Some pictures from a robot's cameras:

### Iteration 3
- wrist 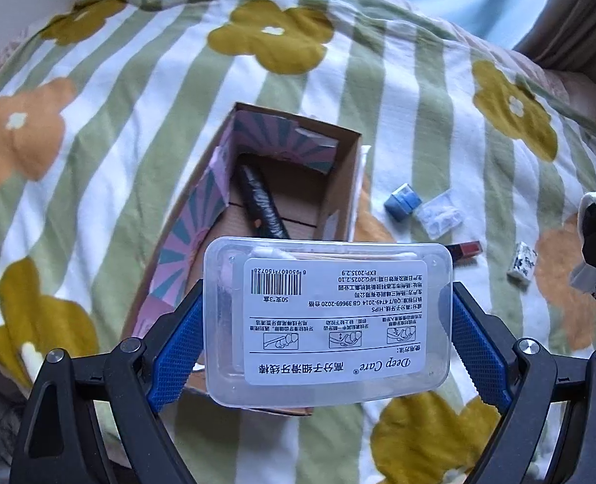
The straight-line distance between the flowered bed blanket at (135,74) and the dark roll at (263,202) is 14.1 inches.
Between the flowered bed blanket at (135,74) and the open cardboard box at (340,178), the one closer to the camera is the open cardboard box.
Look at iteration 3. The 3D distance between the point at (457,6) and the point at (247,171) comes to 38.9 inches.
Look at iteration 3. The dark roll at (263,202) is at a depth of 14.9 inches.

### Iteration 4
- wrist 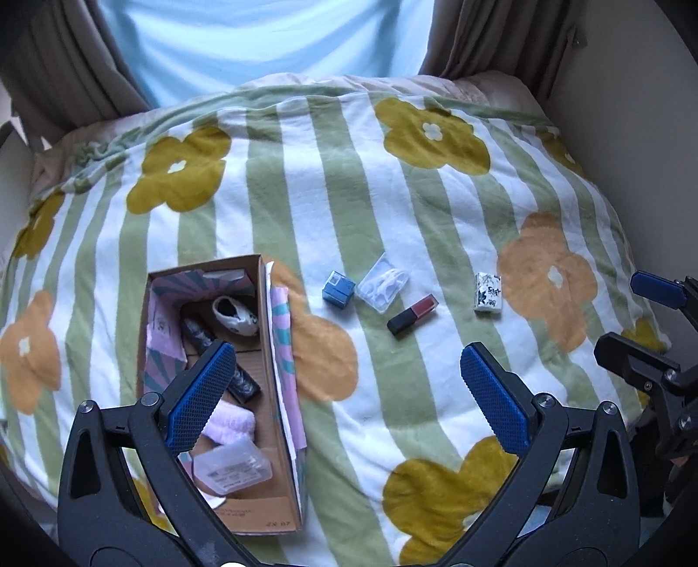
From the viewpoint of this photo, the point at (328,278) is 16.2 inches away.
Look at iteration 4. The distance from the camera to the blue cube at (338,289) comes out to 14.7 inches.

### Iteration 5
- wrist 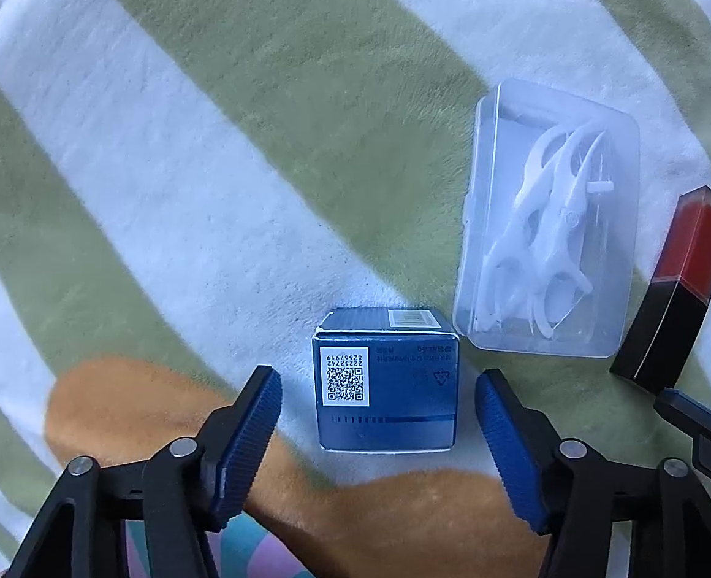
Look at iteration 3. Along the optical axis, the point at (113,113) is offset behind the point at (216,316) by 12.4 inches.
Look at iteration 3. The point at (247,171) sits 15.4 inches from the camera.

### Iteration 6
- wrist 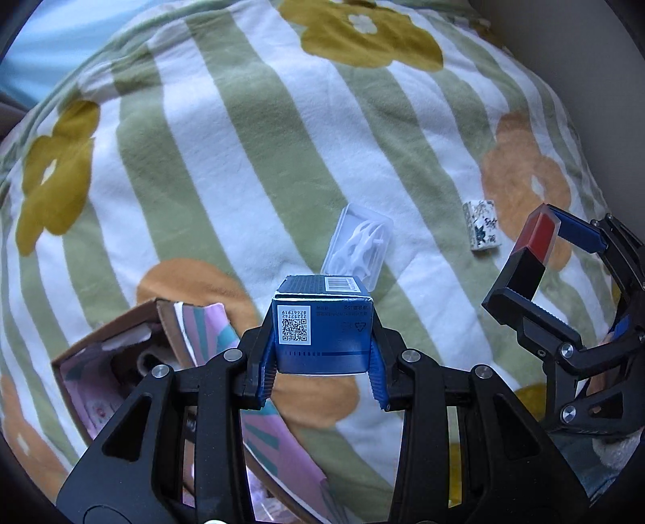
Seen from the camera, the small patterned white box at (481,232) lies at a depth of 10.7 inches.
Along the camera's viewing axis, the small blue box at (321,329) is 3.4 inches out.
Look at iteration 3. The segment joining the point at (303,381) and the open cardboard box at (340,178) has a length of 11.8 inches.
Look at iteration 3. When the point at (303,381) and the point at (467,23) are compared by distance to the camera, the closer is the point at (303,381).
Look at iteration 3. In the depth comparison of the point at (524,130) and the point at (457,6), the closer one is the point at (524,130).
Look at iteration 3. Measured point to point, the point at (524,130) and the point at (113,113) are 32.1 inches apart.
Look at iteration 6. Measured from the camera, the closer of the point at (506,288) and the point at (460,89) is the point at (506,288).
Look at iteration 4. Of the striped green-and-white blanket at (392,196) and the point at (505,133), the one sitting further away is the point at (505,133).
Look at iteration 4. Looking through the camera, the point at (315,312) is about 15.2 inches away.
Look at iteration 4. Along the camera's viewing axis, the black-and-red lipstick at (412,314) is 14.9 inches out.
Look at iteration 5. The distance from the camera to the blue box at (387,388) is 3.6 inches.
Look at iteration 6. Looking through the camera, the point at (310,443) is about 8.1 inches away.
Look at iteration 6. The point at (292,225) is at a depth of 9.9 inches.
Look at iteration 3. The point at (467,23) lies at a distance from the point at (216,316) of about 47.4 inches.
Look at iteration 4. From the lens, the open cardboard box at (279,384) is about 9.7 inches away.
